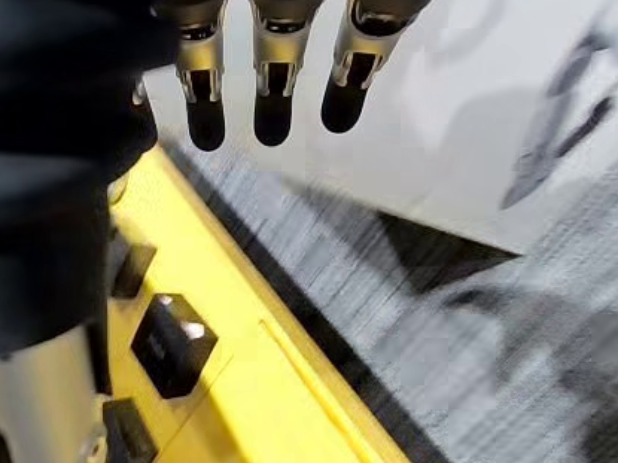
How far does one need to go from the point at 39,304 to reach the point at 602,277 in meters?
0.582

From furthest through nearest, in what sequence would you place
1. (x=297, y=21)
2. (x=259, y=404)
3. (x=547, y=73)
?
(x=259, y=404)
(x=547, y=73)
(x=297, y=21)

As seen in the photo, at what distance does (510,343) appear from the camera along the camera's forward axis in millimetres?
571

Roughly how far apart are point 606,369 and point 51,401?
577mm

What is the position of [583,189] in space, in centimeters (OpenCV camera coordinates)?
(28.9, -4.6, 52.9)

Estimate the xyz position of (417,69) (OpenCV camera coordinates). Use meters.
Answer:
(0.048, -0.074, 0.211)

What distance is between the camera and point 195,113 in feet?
0.478

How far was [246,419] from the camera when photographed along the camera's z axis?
19.99 inches

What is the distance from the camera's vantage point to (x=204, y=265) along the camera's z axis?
1.897 ft

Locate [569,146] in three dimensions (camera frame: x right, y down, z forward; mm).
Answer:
(213, -71, 406)

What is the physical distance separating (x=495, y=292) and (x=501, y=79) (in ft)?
1.243

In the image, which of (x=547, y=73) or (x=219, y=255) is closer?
(x=547, y=73)

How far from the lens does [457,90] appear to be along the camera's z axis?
0.792 feet

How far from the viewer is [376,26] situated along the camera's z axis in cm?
11.0

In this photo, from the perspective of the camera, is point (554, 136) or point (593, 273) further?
point (593, 273)

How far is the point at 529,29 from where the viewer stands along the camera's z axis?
243 millimetres

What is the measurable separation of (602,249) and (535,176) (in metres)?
0.181

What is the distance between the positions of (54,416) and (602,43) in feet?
1.168

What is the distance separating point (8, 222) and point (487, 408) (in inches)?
24.34

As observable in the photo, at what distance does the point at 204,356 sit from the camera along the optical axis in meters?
0.555

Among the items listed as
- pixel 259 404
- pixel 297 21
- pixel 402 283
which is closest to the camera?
pixel 297 21

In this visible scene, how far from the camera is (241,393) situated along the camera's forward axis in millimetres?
516

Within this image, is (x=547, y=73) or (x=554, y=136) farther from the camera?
(x=554, y=136)
